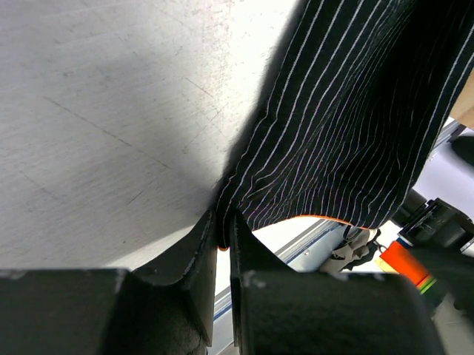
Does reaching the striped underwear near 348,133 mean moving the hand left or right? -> Right, I think.
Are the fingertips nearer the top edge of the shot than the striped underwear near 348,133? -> No.
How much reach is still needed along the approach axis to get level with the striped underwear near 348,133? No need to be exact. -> Approximately 0.04 metres.
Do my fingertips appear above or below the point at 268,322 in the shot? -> The fingertips appear above the point at 268,322 in the shot.
